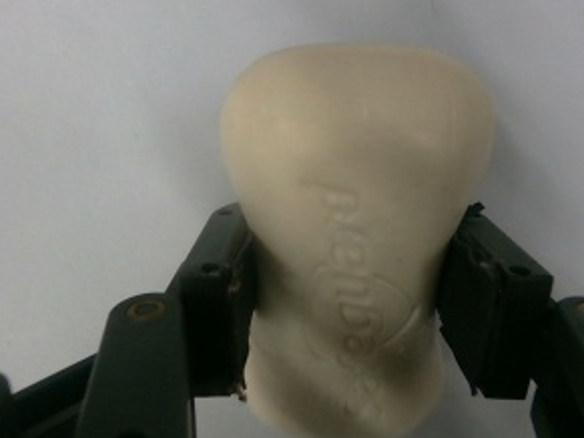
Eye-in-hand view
1. Which one is less deep in the scene, the spot at column 283, row 15 or the spot at column 434, row 133?
The spot at column 434, row 133.
2. Where along the depth axis is the spot at column 418, row 101, counting from the camera?
6.3 cm.
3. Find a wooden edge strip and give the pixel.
No wooden edge strip in view.
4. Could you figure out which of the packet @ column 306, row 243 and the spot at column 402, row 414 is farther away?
Not found.
5. Could you work out the distance between the spot at column 532, row 280 and the soap bar @ column 358, row 205?
2.9 cm.
